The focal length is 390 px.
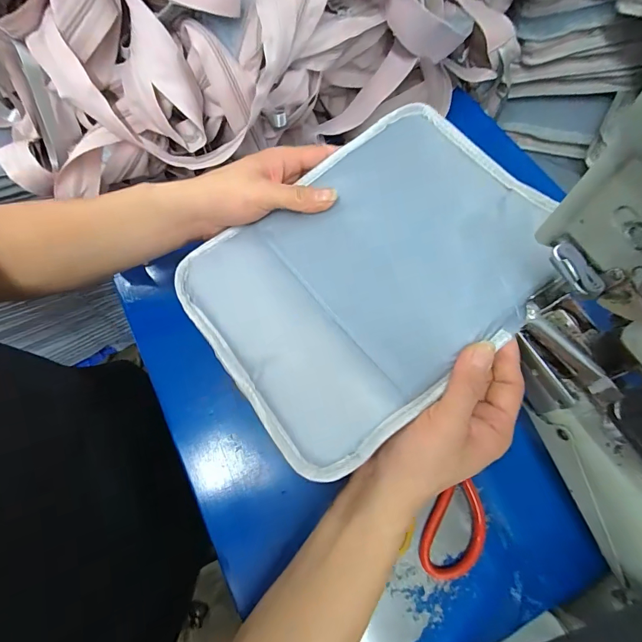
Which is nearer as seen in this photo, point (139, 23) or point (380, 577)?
point (380, 577)

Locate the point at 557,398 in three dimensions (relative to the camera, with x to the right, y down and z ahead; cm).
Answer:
(17.0, 5.5, 28.1)

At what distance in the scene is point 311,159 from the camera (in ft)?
1.17

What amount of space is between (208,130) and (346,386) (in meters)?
0.31

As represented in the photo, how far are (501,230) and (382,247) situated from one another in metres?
0.10

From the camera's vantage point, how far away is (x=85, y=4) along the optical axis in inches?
12.55

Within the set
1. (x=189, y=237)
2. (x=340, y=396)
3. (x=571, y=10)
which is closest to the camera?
(x=340, y=396)

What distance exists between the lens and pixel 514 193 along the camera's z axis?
33.8 cm

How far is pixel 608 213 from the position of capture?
187mm

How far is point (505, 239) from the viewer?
0.31m

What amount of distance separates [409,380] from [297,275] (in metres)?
0.12

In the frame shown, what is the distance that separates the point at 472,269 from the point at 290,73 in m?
0.28

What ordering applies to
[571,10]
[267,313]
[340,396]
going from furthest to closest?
[571,10], [267,313], [340,396]

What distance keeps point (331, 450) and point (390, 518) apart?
0.06m

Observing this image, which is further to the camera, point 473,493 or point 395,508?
point 473,493

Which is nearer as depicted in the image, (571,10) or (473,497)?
(473,497)

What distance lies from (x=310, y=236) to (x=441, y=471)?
207 millimetres

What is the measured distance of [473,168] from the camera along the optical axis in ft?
1.16

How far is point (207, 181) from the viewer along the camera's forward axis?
1.073ft

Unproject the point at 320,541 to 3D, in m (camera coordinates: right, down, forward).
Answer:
(0.000, 0.158, 0.279)

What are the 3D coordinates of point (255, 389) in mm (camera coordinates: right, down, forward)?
(-50, 53, 302)

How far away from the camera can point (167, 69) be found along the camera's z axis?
0.34 metres

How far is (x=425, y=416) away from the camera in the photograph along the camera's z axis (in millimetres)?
263
